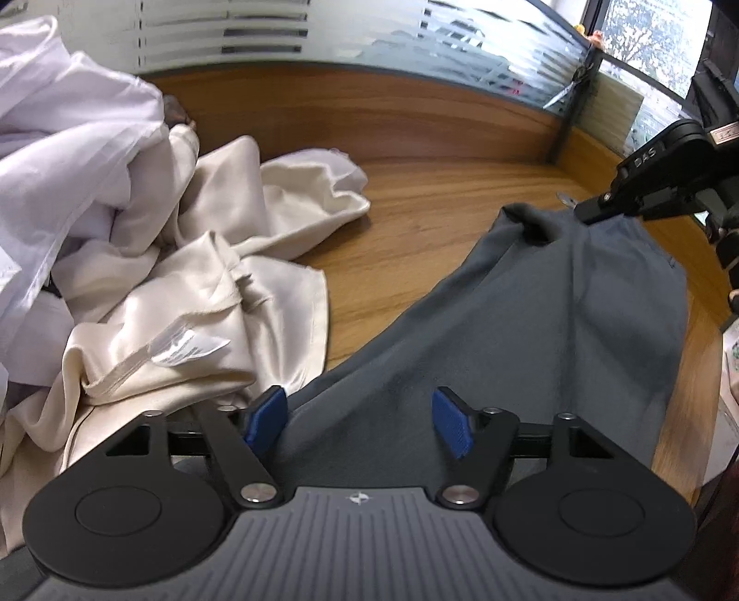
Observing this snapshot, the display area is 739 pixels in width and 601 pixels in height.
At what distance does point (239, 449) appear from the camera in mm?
75

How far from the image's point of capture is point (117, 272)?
6.53 inches

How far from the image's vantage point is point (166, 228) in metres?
0.216

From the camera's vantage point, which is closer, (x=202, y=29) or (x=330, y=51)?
(x=202, y=29)

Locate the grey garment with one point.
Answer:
(531, 333)

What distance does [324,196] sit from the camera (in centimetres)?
32.3

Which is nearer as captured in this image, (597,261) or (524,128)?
(597,261)

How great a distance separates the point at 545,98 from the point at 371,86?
445mm

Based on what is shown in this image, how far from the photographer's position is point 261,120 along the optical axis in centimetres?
33.7

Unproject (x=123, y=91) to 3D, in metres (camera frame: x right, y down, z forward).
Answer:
(-0.169, -0.150, 0.161)

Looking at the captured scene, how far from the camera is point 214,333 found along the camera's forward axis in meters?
0.170

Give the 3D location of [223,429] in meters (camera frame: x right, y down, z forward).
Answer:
(-0.038, 0.033, 0.083)

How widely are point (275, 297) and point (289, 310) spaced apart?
0.043ft

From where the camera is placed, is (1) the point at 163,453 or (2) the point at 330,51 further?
(2) the point at 330,51

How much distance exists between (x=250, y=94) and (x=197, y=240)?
8.13 inches

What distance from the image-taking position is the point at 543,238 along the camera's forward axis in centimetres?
37.1

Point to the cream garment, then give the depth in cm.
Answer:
(240,222), 24.4 cm

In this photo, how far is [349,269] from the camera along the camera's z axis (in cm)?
29.2

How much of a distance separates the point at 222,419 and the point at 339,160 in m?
0.313
